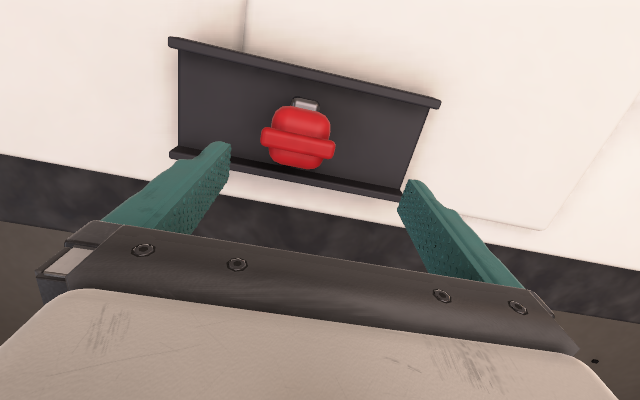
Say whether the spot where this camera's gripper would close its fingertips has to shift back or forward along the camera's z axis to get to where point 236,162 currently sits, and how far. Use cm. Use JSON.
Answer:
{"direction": "forward", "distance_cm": 8.1}

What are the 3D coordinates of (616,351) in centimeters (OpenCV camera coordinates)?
(160.9, 82.2, 159.2)

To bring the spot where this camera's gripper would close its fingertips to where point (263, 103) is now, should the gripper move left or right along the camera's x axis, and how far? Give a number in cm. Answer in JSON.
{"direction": "left", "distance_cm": 4.9}

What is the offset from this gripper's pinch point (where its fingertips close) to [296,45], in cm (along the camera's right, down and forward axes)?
(-1.9, -11.6, 6.1)

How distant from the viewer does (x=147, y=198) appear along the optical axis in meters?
0.10

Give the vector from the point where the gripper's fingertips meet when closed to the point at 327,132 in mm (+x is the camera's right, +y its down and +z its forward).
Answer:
(6, -37, 33)

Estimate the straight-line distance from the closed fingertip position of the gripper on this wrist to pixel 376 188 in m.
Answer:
0.11

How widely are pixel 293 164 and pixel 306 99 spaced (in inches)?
2.12

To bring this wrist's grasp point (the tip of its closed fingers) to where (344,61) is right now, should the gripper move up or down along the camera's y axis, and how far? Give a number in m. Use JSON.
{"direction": "up", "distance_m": 0.106}

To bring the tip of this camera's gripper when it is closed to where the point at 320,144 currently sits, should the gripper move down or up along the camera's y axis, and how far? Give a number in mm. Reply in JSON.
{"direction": "up", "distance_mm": 27}

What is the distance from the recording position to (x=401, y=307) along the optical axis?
0.07m

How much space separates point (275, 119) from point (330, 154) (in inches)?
1.87

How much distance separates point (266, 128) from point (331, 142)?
0.05 meters

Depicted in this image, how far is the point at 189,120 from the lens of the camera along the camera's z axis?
0.859ft

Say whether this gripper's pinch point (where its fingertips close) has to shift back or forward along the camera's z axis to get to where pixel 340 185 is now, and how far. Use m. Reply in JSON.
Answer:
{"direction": "forward", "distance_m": 0.089}

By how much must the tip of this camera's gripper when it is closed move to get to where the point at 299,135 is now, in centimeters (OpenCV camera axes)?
(-1.4, -3.3, 2.6)

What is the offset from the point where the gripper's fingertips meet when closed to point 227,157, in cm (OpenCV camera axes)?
(-5.3, -1.2, -1.5)

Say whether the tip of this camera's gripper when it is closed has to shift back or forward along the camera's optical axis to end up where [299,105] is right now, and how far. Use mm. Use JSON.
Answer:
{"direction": "forward", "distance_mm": 47}

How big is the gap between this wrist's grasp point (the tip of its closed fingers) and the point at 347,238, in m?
0.23

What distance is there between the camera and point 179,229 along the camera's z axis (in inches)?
4.43
